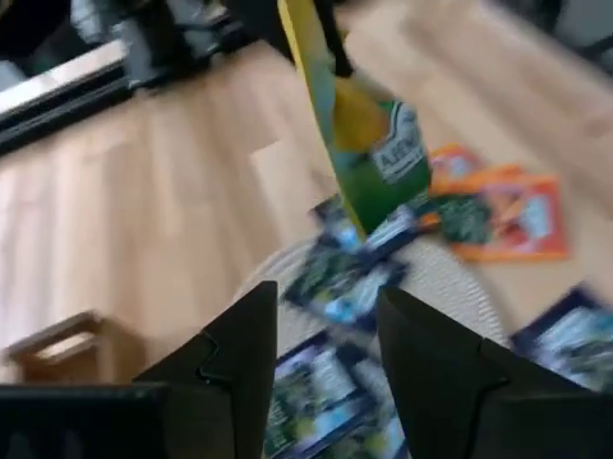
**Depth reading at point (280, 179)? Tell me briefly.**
It's about 0.399 meters away.

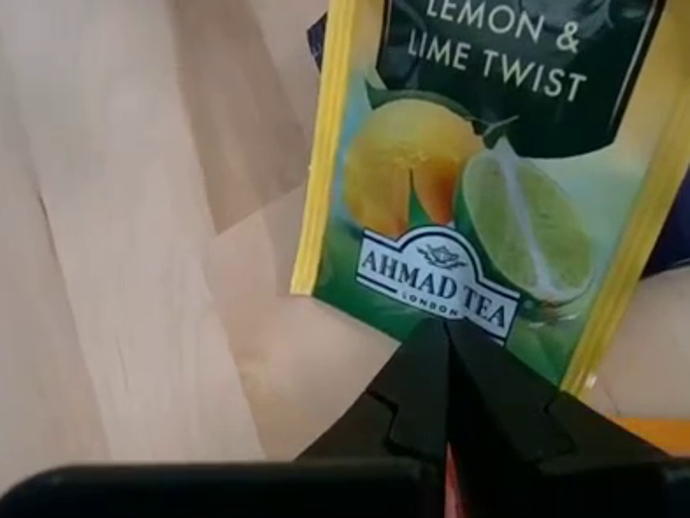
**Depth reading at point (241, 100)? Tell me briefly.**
It's about 0.137 meters away.

